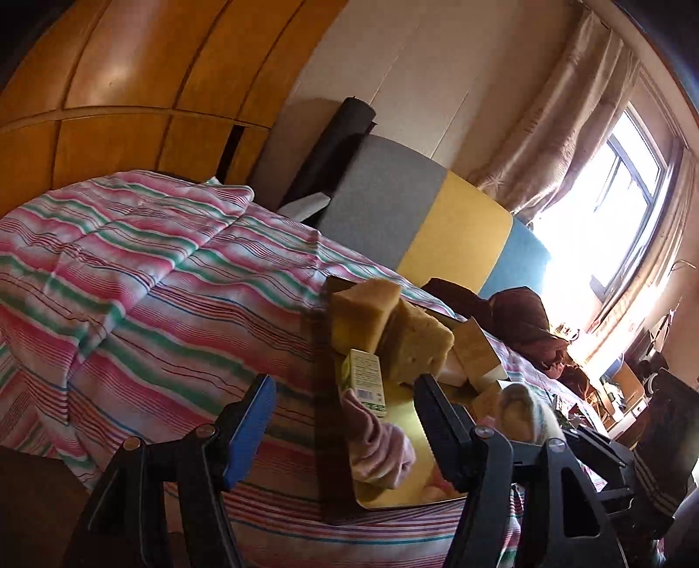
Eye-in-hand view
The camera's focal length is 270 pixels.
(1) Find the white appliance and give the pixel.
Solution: I don't see any white appliance in this image.
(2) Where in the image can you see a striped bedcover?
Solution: (x=153, y=280)
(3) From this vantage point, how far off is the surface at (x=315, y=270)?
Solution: 16.7 inches
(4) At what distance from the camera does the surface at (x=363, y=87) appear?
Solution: 39.5 inches
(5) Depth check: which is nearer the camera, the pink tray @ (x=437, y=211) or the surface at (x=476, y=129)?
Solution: I can't see the pink tray here.
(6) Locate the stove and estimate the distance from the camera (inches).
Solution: There isn't a stove in this view.
